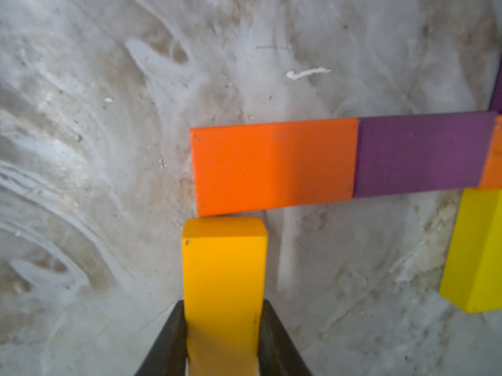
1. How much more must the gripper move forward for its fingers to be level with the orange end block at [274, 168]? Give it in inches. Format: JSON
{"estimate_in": 0.4}
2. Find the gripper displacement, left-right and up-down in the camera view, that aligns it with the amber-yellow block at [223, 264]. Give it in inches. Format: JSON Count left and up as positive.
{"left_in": 0.0, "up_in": 1.3}
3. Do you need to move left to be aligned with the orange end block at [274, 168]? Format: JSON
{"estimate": false}
